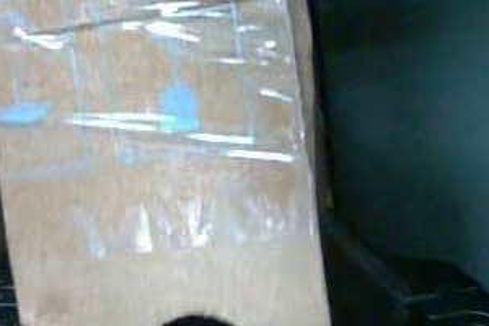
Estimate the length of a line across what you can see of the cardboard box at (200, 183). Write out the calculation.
True size ~ 5.5 cm
Edge pixels: (3, 206), (313, 171)
Size in pixels = sqrt((313 - 3)**2 + (206 - 171)**2) = 312 px
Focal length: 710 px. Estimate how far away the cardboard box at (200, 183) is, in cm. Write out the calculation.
Distance from the camera = focal length * true size / size in pixels = 710 * 5.5 / 312 = 12.5 cm
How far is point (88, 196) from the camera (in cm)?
12.6
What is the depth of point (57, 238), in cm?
12.8
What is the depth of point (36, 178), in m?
0.128
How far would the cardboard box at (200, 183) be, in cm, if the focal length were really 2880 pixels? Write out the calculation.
Distance from the camera = focal length * true size / size in pixels = 2880 * 5.5 / 312 = 50.8 cm
